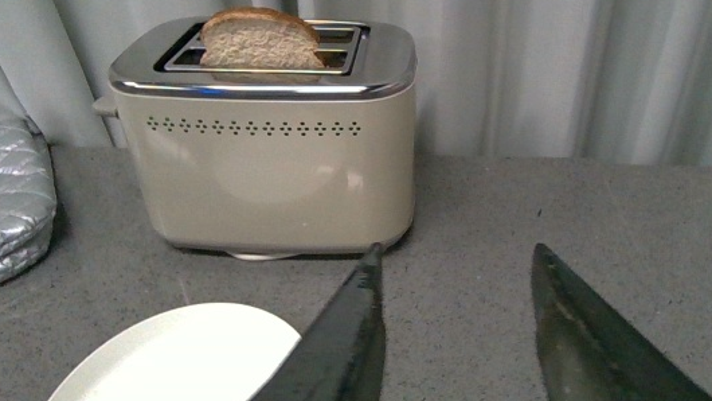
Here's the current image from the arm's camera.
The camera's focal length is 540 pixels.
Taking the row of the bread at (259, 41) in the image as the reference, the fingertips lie below it.
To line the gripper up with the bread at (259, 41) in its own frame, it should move 12.0 centimetres left and 7.4 centimetres down.
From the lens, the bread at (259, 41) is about 41.7 centimetres away.
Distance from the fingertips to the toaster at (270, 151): 34.6 centimetres.
